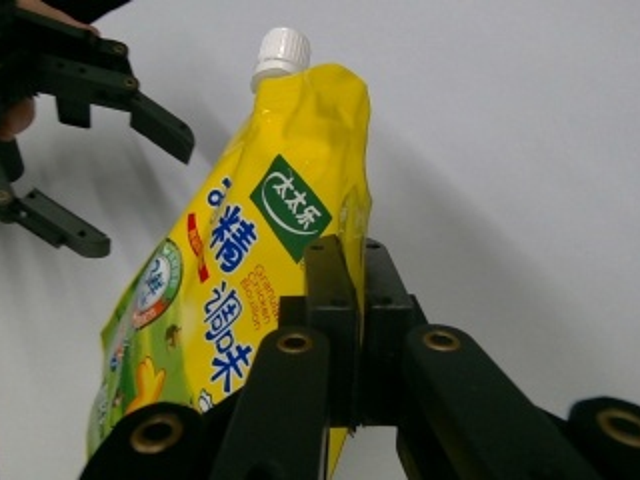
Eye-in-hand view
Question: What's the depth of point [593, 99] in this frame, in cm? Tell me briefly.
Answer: Seen from the camera, point [593, 99] lies at a depth of 23.9 cm.

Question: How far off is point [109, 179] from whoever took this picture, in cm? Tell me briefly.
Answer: Measured from the camera, point [109, 179] is 29.7 cm away.

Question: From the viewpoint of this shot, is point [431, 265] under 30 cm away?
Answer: yes

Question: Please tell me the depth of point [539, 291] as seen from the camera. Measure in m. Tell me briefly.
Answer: The distance from the camera to point [539, 291] is 0.202 m.

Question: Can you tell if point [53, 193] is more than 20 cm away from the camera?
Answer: yes

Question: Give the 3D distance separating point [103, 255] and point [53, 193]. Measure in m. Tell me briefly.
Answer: The straight-line distance between point [103, 255] and point [53, 193] is 0.144 m.

